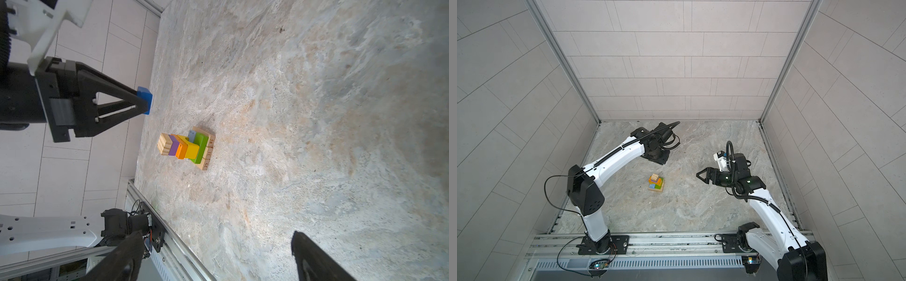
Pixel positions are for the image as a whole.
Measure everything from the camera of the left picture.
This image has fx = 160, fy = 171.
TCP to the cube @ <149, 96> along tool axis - 7 in
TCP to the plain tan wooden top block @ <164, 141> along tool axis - 8 in
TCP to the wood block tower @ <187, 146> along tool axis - 9 in
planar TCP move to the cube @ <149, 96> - 4 in left, then 2 in up
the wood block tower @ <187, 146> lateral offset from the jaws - 2 in left
